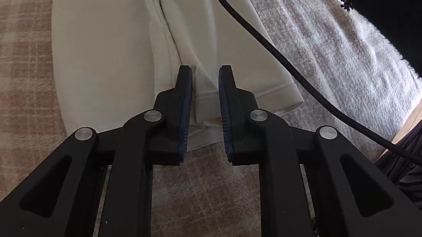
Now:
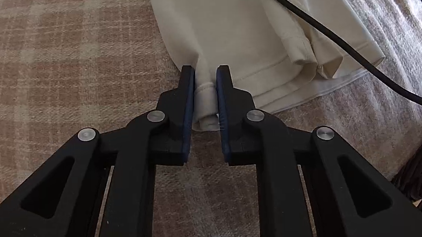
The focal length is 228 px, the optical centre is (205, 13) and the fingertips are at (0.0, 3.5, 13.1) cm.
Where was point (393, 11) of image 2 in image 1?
[335, 38]
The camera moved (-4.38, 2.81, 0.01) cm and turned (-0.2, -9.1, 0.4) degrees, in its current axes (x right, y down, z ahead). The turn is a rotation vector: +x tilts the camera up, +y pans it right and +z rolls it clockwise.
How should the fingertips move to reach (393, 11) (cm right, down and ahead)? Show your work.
Match in image 1: (335, 38)
Lens distortion: too large to triangulate
Depth by eye ≈ 20.4 cm
Right of the camera ≈ 22.7 cm
Down from the camera ≈ -0.2 cm
Offset = (right, down, depth) - fingertips = (22.7, -0.2, 20.4) - (0.0, 3.5, 13.1) = (22.7, -3.7, 7.3) cm
If I closed now, would that point be between the fingertips? no
